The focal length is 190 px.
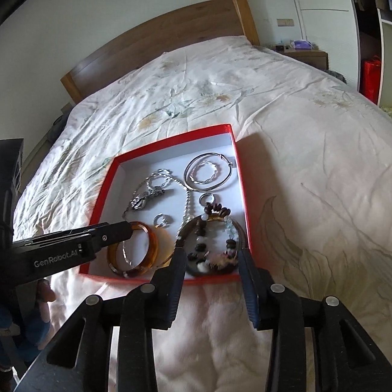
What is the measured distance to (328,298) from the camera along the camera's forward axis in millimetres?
57

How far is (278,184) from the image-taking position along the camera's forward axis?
0.635ft

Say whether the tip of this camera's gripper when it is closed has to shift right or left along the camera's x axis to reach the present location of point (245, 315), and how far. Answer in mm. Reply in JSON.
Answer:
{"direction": "right", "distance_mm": 30}

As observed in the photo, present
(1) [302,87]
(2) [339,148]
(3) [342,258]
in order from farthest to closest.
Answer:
1. (1) [302,87]
2. (2) [339,148]
3. (3) [342,258]

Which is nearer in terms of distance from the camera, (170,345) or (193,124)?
(170,345)

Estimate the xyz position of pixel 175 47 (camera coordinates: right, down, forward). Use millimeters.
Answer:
(-210, -1279, 1213)

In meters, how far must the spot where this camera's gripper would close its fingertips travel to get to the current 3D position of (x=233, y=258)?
0.051

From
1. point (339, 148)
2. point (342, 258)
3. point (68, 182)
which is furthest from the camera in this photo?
point (68, 182)

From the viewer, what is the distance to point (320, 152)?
7.49 inches

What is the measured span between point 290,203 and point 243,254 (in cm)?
10.5

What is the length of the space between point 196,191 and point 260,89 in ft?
1.021

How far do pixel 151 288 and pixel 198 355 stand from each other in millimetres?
114

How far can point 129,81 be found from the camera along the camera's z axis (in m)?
1.043

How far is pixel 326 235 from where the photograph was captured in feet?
0.466

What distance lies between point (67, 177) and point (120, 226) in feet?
1.354

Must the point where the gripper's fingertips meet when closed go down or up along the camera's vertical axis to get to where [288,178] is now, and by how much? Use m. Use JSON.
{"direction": "up", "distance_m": 0.064}

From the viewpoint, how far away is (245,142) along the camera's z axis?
0.251m

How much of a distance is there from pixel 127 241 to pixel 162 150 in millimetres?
149

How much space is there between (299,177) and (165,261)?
179 millimetres

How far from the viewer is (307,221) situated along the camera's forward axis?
0.159 m

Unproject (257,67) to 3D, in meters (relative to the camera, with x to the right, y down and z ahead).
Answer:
(0.202, -0.460, 0.517)

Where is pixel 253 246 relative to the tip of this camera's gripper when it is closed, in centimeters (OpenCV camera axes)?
(4.3, 0.6, 4.3)

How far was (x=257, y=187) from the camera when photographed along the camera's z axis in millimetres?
204

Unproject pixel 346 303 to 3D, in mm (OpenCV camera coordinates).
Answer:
(128, 91, 100)

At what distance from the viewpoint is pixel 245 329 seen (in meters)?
0.128

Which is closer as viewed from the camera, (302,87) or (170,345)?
(170,345)

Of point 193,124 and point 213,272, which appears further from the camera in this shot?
point 193,124
